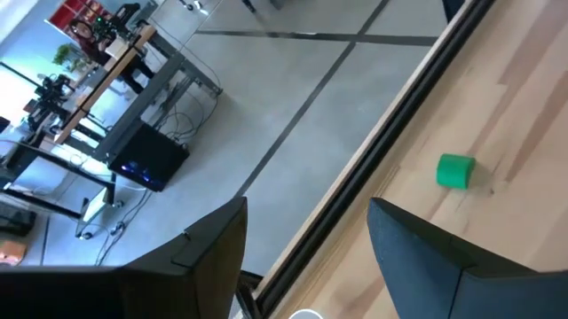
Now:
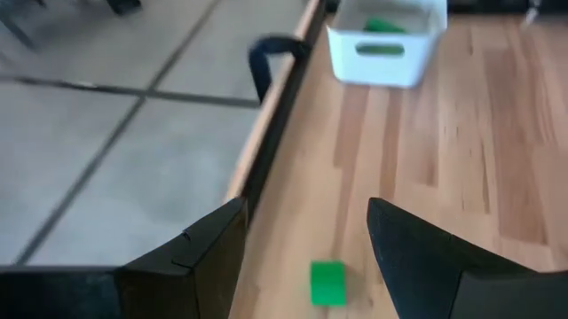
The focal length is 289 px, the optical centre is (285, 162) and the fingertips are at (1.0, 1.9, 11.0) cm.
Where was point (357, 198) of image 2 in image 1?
[513, 111]
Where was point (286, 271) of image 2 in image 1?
[423, 160]
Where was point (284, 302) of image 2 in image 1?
[415, 180]
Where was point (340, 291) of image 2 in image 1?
[461, 176]
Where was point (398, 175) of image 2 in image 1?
out of view
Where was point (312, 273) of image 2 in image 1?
[440, 162]
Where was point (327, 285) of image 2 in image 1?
[451, 170]
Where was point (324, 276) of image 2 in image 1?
[450, 163]
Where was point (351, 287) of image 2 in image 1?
[475, 178]
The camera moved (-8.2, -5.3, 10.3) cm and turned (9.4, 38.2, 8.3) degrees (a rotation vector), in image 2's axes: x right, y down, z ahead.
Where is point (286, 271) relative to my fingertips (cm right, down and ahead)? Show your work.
Same point in image 1: (423, 160)
Lens distortion: small
Without the rotation = (423, 160) rotated by (-9.4, -38.2, -8.3) degrees = (222, 203)
Disparity in y = 203 - 271 = -68 px
Pixels from centre = 203 - 162 = 41 px
Depth = (focal length · move down - pixels from centre · move ahead) / disparity = (289 · (-5.3) - 41 · 10.3) / (-68) = (-1531.7 - 422.3) / (-68) = -1954 / (-68) = 28.7 cm
Right of the camera ≈ 0.0 cm
Down from the camera ≈ 11.0 cm
From the fingertips = (right, down, depth) - fingertips = (0.0, 11.0, 28.7) - (1.0, 1.9, 11.0) = (-1.0, 9.1, 17.7) cm
Between the fingers? no
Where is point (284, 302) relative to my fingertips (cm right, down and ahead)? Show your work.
Same point in image 1: (415, 180)
Lens distortion: small
Without the rotation = (415, 180) rotated by (-9.4, -38.2, -8.3) degrees = (219, 223)
Disparity in y = 223 - 302 = -79 px
Pixels from centre = 223 - 162 = 61 px
Depth = (focal length · move down - pixels from centre · move ahead) / disparity = (289 · (-5.3) - 61 · 10.3) / (-79) = (-1531.7 - 628.3) / (-79) = -2160 / (-79) = 27.3 cm
Right of the camera ≈ -0.1 cm
Down from the camera ≈ 13.4 cm
From the fingertips = (right, down, depth) - fingertips = (-0.1, 13.4, 27.3) - (1.0, 1.9, 11.0) = (-1.1, 11.5, 16.3) cm
Between the fingers? no
